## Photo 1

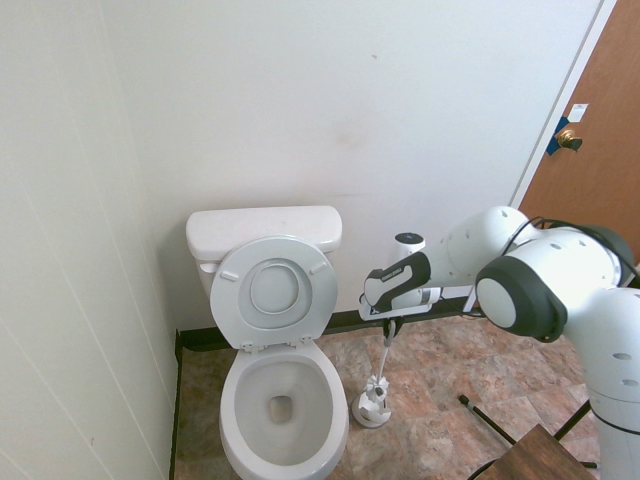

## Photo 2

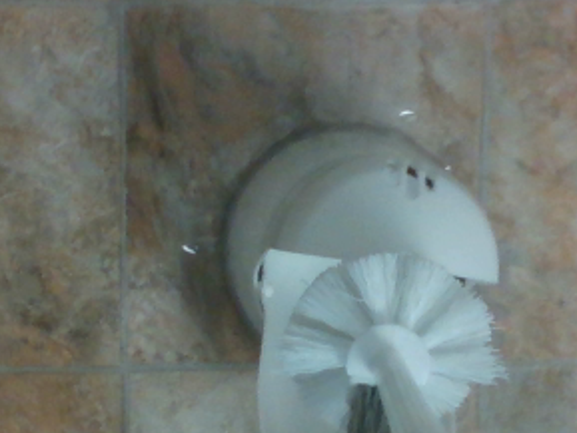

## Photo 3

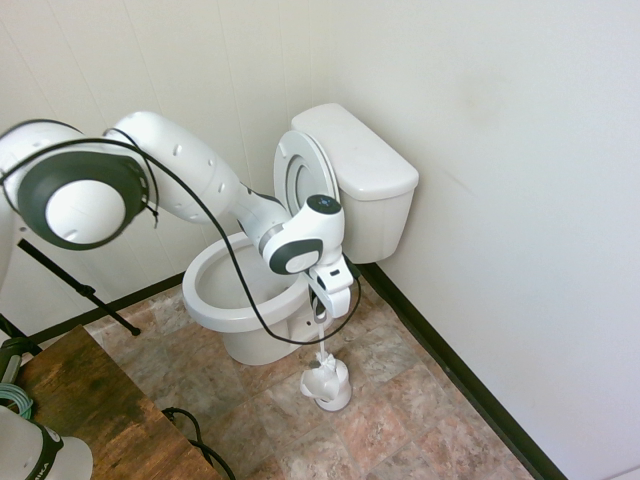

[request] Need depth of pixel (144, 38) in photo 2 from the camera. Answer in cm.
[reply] 67
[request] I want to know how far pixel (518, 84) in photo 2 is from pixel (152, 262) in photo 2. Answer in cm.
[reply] 22
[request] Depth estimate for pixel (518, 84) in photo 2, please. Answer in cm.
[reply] 68
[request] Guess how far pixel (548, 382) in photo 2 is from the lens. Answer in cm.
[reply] 68
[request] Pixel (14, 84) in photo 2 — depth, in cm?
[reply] 66
